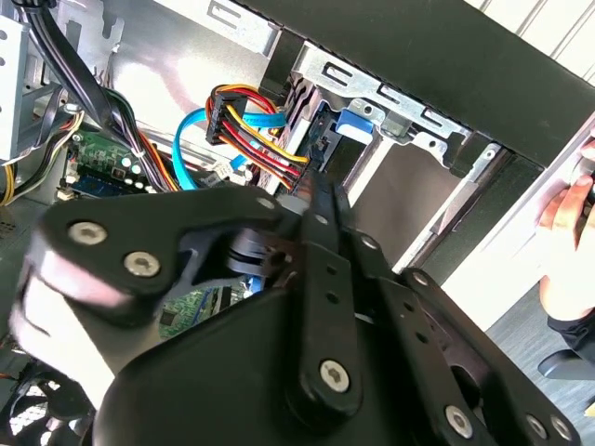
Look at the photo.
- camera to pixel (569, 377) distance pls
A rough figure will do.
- 72cm.
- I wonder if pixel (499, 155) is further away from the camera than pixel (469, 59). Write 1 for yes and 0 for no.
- 1
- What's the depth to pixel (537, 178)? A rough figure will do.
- 17cm.
